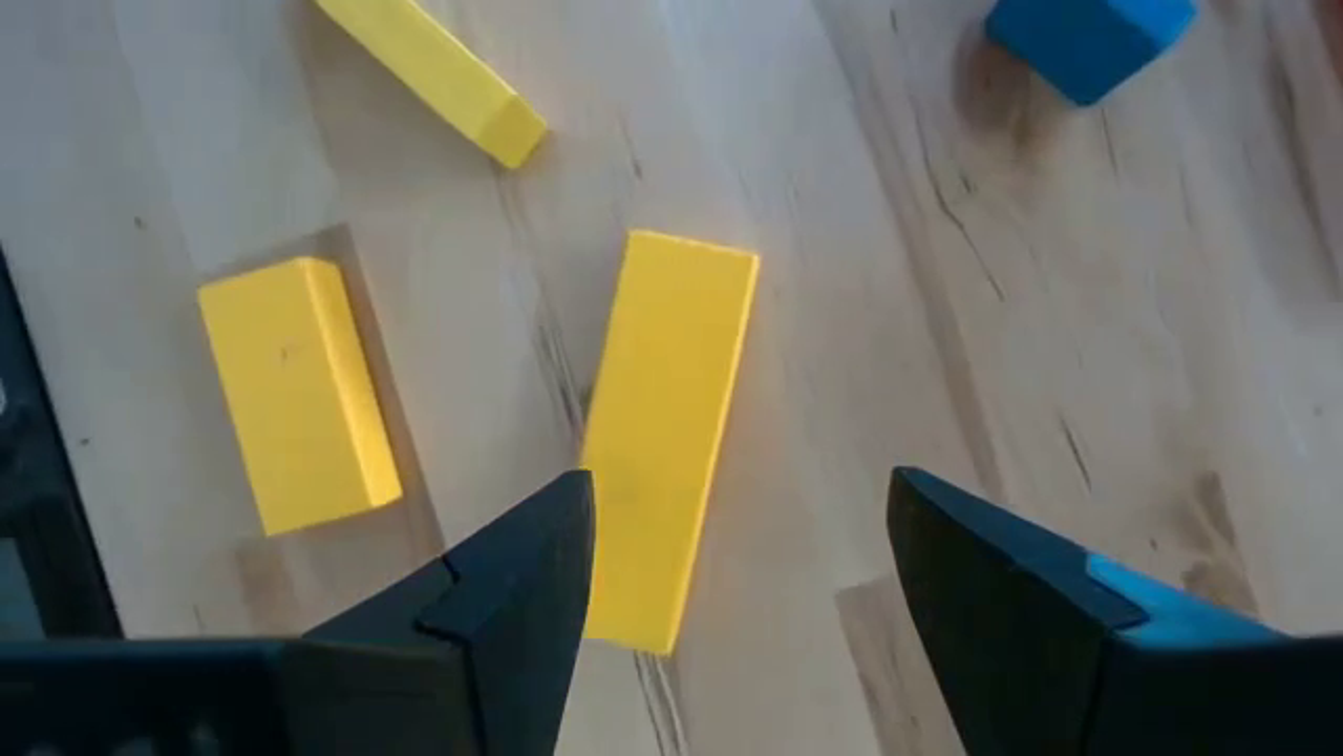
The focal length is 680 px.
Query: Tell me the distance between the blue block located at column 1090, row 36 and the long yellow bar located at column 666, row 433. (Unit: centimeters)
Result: Approximately 11 cm.
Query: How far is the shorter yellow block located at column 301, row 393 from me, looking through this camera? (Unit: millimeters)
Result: I'd estimate 155 mm.
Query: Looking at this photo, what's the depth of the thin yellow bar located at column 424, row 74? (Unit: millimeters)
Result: The depth is 141 mm.
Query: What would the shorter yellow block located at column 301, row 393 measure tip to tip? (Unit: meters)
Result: 0.06 m, roughly.
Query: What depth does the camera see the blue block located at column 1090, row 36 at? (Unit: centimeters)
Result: It's 13 cm away.
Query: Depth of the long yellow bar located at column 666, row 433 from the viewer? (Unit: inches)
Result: Maybe 6 in.
